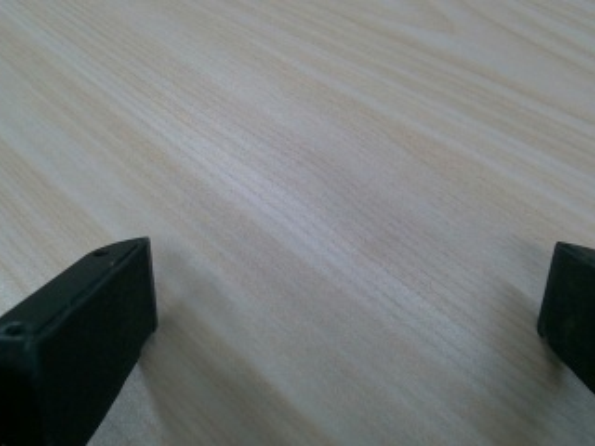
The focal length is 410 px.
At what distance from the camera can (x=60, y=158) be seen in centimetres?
12.2

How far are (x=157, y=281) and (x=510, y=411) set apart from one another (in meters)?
0.088

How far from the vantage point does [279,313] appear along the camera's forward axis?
0.099 m

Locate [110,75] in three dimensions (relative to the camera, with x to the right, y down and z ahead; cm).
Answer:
(-6.3, -5.0, 13.7)

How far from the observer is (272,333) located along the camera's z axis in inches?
3.80

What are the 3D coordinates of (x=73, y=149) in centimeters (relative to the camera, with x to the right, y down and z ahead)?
(-6.8, -2.2, 12.3)

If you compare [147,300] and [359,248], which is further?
[359,248]

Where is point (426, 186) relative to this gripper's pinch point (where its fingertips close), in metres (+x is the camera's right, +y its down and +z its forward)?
(0.025, -0.017, 0.002)

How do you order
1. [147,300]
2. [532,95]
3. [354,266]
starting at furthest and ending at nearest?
[532,95], [354,266], [147,300]

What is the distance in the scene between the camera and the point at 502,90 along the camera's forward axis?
13.1 centimetres

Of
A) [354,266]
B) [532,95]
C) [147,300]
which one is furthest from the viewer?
[532,95]

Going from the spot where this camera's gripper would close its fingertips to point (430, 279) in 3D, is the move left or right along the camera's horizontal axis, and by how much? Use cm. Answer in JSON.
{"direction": "right", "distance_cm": 2.2}

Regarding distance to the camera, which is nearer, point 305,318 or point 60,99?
point 305,318

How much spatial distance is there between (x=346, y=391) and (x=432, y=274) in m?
0.036

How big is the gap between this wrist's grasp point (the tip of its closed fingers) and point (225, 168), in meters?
0.040

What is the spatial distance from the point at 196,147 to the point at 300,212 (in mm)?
39

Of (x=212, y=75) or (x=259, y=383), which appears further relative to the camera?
(x=212, y=75)

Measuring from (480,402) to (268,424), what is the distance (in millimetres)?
47

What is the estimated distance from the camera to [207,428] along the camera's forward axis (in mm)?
88

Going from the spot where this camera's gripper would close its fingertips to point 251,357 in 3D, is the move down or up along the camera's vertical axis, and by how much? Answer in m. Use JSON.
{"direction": "down", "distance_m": 0.025}

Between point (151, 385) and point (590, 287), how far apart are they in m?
0.091

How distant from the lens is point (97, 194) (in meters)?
0.116

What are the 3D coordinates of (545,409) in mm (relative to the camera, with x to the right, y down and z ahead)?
(55, 41, 87)

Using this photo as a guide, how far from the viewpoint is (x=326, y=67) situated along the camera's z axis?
137 mm

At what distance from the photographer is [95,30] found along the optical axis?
5.81 inches

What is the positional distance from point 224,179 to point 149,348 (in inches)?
1.93

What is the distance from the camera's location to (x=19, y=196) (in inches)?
4.56
